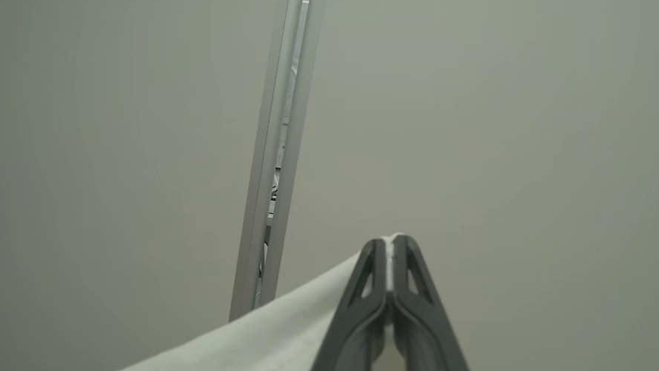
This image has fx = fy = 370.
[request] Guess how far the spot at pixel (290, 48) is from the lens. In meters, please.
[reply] It's roughly 0.670 meters from the lens.
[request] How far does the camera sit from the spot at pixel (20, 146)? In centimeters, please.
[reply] Approximately 84.0 centimeters.
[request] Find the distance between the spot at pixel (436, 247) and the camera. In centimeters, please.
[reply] Somewhere near 57.5 centimeters.
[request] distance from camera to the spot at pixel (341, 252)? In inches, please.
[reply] Estimated at 24.9 inches.
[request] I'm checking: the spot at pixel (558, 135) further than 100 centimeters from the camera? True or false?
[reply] false
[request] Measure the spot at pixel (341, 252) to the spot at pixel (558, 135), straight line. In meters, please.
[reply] It comes to 0.396 meters.
